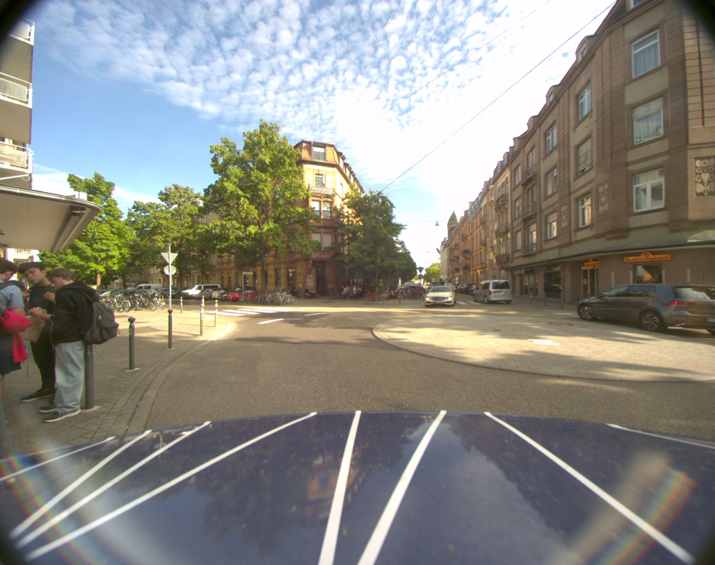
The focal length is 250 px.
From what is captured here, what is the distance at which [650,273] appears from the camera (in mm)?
16706

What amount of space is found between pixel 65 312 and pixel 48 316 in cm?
13

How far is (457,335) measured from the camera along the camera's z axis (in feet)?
23.9

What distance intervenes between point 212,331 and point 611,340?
12.2 m

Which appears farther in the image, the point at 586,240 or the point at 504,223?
the point at 504,223

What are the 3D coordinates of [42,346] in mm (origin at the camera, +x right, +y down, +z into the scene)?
(-3521, 675, 2792)

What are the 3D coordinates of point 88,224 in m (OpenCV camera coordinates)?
(-8.33, -1.88, 7.73)

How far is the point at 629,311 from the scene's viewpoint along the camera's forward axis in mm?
7927

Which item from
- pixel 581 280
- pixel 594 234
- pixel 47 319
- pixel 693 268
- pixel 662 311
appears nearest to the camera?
pixel 47 319

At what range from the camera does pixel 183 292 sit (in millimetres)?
32964

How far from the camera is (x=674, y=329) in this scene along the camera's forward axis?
663cm

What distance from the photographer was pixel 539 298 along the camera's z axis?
881 inches

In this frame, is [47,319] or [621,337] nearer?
[47,319]

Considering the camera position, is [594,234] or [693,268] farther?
[594,234]

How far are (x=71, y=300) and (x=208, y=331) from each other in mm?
6538

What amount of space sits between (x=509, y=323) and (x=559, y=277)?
14.7 m

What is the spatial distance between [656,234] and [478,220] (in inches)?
1431

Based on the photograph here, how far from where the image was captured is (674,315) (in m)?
6.63

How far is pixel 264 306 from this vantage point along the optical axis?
20428 millimetres

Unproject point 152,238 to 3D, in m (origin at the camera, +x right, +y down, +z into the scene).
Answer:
(-27.14, -6.10, 33.00)

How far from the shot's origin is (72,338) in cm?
290

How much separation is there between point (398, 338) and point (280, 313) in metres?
9.58

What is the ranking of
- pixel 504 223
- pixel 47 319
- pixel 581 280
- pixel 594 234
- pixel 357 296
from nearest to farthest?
pixel 47 319 < pixel 594 234 < pixel 581 280 < pixel 357 296 < pixel 504 223
